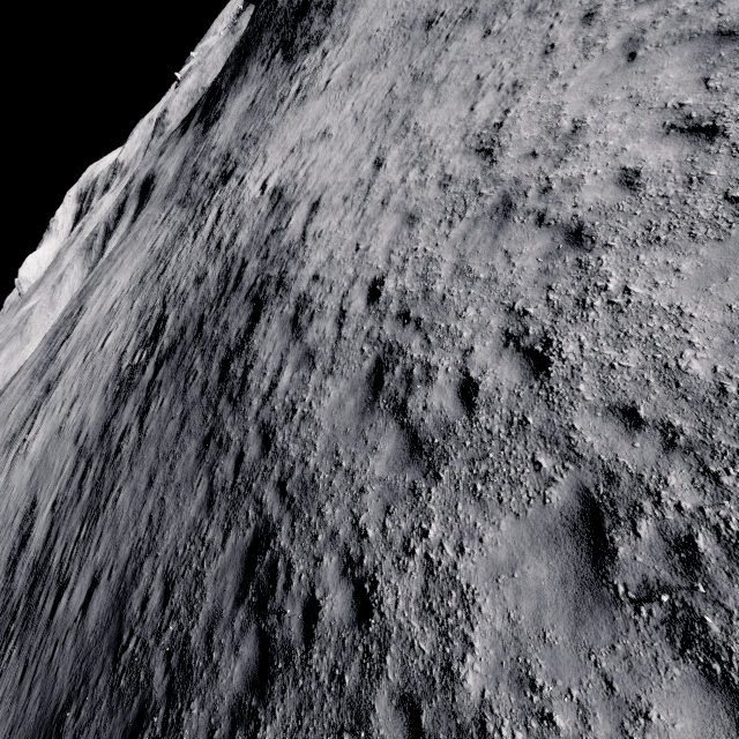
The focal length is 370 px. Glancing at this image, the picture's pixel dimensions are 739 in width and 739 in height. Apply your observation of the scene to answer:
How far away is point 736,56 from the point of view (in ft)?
18.4

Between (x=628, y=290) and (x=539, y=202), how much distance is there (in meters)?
2.64

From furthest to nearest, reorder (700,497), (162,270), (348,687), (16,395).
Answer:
(16,395)
(162,270)
(348,687)
(700,497)

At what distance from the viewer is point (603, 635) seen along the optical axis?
11.3ft

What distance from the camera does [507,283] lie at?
6117 millimetres

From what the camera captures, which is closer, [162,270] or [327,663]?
[327,663]

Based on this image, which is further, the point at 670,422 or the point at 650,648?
the point at 670,422

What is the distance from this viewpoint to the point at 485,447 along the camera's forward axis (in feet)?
16.4

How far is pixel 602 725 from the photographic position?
3.18 m

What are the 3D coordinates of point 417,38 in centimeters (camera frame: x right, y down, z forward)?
(202, -1398, 1561)

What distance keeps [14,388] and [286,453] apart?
164ft

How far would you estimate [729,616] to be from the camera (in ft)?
9.92

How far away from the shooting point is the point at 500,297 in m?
6.06

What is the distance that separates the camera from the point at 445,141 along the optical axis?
9.80m

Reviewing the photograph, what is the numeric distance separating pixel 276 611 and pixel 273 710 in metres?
1.21

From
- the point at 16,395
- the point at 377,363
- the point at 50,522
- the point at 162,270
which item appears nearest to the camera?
the point at 377,363

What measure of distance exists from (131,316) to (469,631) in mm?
25808

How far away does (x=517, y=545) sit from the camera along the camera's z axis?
422 cm

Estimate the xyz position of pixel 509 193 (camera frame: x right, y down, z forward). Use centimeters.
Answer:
(273, -343, 720)

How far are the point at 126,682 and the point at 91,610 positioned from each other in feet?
12.6

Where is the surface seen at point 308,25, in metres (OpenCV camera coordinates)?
(-5.44, -30.82, 33.16)

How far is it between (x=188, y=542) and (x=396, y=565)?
6.02 metres

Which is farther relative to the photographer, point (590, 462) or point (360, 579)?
point (360, 579)
